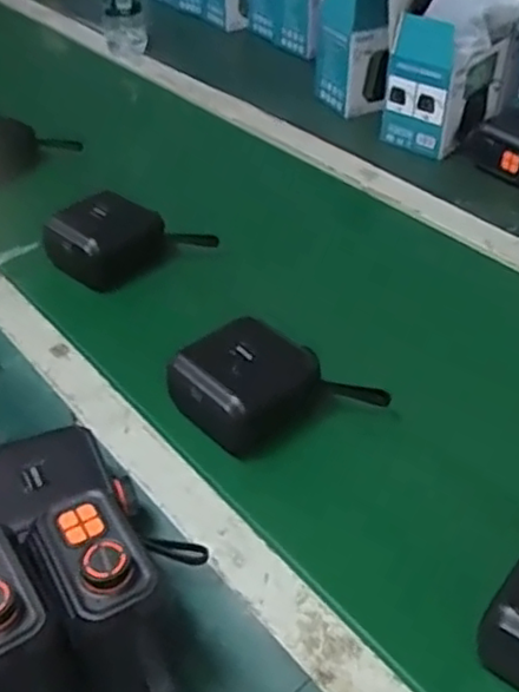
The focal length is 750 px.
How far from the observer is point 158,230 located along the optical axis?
0.751m

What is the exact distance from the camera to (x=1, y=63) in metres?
1.556

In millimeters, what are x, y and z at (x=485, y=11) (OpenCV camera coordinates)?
(250, -371, 847)

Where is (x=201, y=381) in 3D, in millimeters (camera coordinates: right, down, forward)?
(-43, 26, 544)

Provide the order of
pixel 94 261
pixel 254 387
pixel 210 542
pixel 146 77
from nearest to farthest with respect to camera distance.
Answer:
1. pixel 210 542
2. pixel 254 387
3. pixel 94 261
4. pixel 146 77

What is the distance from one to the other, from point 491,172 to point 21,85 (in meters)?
1.076

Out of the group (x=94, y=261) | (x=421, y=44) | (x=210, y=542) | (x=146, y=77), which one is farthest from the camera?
(x=146, y=77)

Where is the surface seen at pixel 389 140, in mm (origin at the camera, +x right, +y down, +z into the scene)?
(161, -254, 939)

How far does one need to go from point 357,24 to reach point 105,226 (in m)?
0.441

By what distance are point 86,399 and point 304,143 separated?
0.508 meters

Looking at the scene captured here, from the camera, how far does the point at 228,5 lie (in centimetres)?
123.5

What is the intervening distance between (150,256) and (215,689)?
0.444 metres

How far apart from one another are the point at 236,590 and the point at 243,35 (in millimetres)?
979

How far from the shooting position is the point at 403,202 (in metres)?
0.844

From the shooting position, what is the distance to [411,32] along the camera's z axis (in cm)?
86.1

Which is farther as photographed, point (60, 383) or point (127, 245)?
point (127, 245)

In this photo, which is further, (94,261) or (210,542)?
(94,261)

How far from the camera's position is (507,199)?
847 millimetres

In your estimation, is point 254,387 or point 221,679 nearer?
point 221,679

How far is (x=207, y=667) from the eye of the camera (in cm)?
43.7

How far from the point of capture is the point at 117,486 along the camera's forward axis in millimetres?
488

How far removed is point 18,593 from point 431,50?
2.409 feet

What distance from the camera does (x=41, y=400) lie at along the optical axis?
23.04 inches
